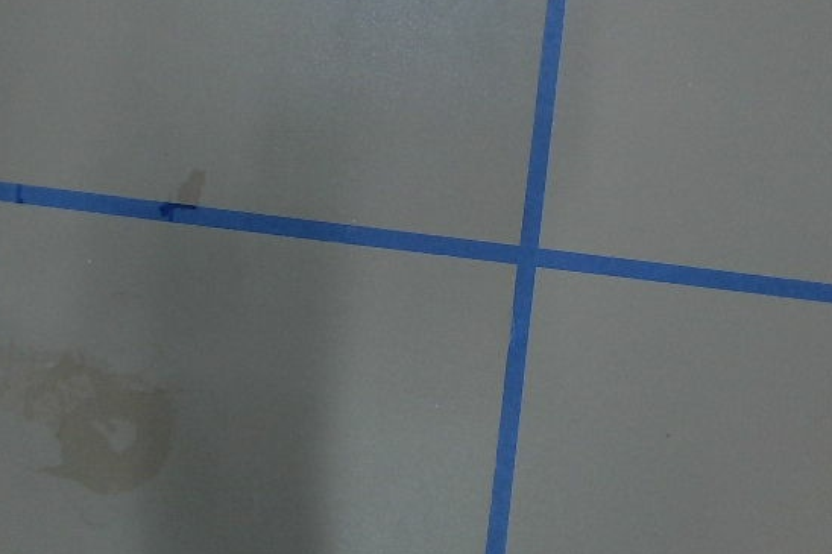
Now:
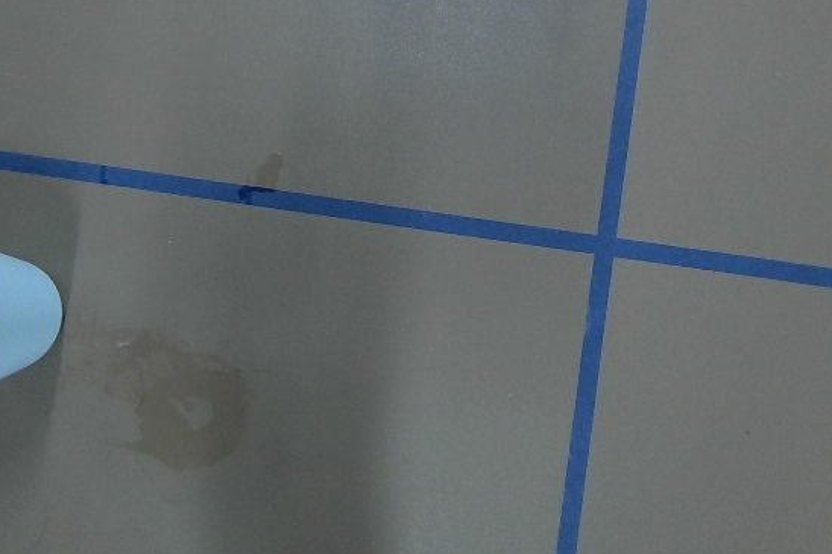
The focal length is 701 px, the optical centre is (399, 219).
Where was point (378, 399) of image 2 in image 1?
[305, 415]
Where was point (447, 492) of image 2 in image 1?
[375, 505]
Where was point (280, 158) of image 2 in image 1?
[201, 174]
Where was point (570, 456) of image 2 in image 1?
[496, 464]
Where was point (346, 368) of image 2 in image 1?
[273, 384]
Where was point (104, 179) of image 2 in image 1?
[19, 199]
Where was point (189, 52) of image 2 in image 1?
[106, 67]
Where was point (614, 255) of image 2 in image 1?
[536, 265]
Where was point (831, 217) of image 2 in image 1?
[743, 224]
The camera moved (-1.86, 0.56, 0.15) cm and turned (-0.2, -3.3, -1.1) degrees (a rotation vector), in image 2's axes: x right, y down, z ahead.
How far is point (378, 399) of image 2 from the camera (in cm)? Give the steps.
In image 1: (305, 415)
Lens distortion: small
Corrected for the turn = (305, 415) rotated by (0.2, 3.3, 1.1) degrees = (342, 410)
Shift in x = 342 − 378 = -36 px
Pixels from centre = 342 − 399 = -57 px
Depth = (focal length × move right − pixels from centre × move ahead) / shift = (701 × (-1.86) − (-57) × 0.15) / (-36) = (-1303.86 − (-8.55)) / (-36) = -1295.31 / (-36) = 36.0 cm
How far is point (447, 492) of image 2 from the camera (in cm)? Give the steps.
In image 1: (375, 505)
Lens distortion: small
Corrected for the turn = (375, 505) rotated by (0.2, 3.3, 1.1) degrees = (410, 502)
Shift in x = 410 − 447 = -37 px
Pixels from centre = 410 − 399 = 11 px
Depth = (focal length × move right − pixels from centre × move ahead) / shift = (701 × (-1.86) − 11 × 0.15) / (-37) = (-1303.86 − 1.65) / (-37) = -1305.51 / (-37) = 35.3 cm
